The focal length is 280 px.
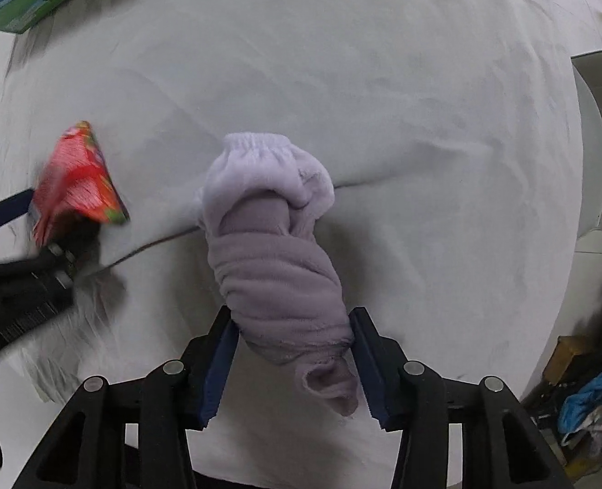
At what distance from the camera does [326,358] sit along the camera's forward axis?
10.3 centimetres

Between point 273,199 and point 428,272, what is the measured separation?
0.113 m

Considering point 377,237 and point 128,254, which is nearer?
point 377,237

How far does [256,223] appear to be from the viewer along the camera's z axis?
0.349 ft

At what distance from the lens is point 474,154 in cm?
14.2

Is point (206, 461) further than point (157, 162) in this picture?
Yes

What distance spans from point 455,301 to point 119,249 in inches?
9.86

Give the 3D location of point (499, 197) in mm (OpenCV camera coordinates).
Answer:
(129, -30, 147)

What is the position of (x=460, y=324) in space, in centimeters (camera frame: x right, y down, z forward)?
(11.3, 5.7, 17.1)

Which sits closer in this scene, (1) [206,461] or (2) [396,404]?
(2) [396,404]

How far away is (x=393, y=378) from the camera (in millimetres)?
72

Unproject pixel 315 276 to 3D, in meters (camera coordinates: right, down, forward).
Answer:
(0.006, 0.012, 0.107)

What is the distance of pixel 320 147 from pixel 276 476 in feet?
1.086

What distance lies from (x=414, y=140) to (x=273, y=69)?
9.4cm

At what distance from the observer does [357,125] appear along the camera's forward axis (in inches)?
5.83

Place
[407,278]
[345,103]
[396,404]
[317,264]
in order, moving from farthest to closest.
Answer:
1. [407,278]
2. [345,103]
3. [317,264]
4. [396,404]

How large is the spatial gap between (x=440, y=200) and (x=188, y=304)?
0.185 m

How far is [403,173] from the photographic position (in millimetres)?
152

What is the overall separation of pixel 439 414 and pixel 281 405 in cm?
18.5

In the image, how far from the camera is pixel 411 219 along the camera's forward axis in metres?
0.159

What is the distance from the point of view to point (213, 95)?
15.4 centimetres

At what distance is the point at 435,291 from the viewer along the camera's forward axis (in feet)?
0.549

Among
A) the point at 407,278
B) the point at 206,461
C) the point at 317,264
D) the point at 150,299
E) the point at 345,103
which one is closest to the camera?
the point at 317,264
